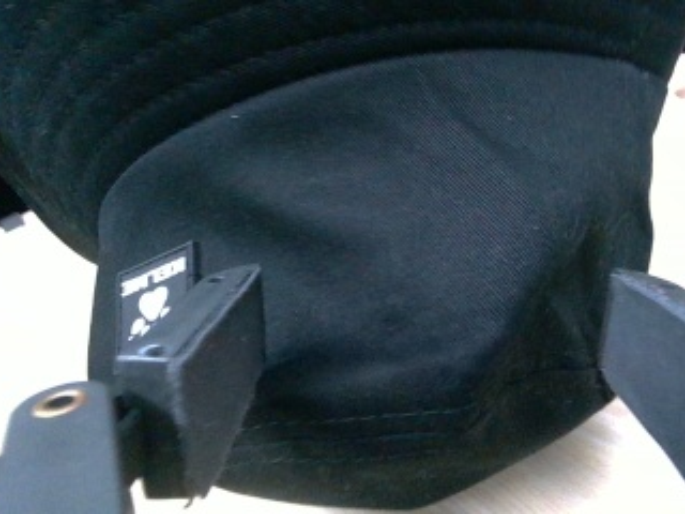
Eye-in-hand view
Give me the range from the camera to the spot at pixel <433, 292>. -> The spot at pixel <433, 292> is at a depth of 10.4 cm.
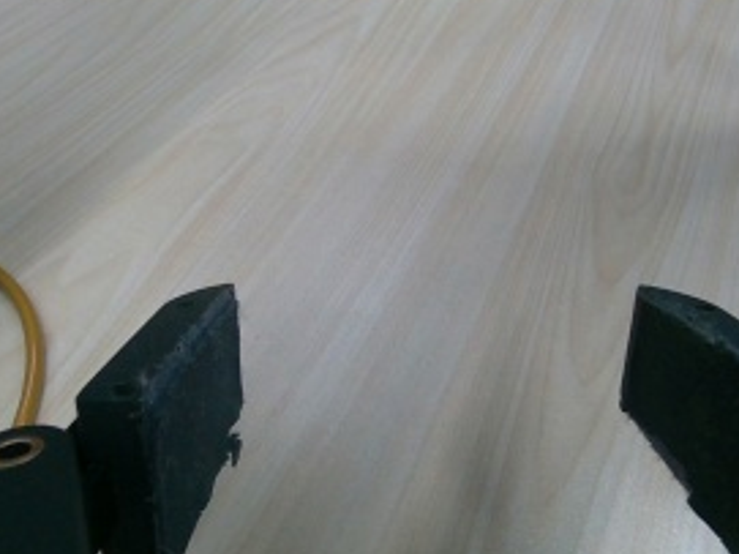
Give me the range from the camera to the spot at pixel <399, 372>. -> The spot at pixel <399, 372> is at a depth of 18.8 cm.
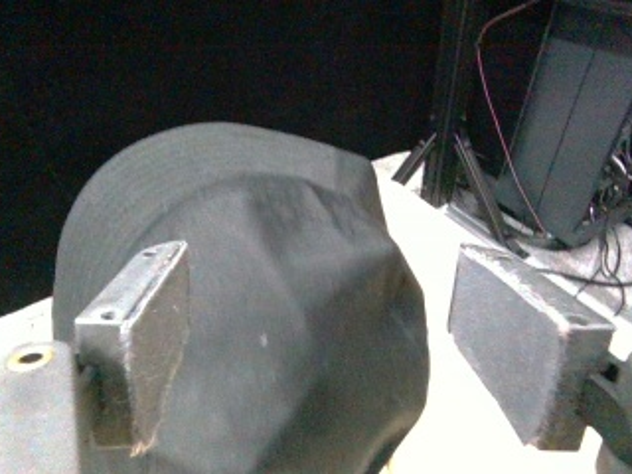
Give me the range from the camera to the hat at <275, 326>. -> The hat at <275, 326> is at a depth of 15.5 cm.
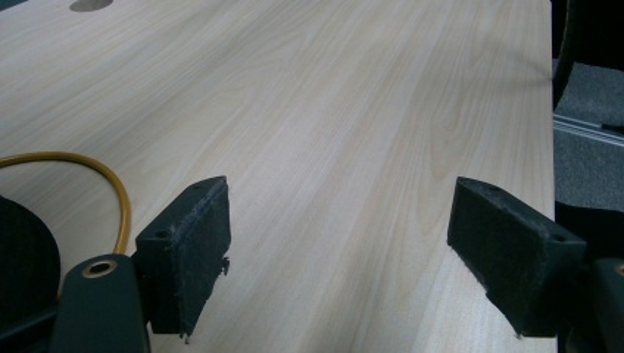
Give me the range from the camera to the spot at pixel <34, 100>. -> The spot at pixel <34, 100> is at a depth of 26.6 cm.
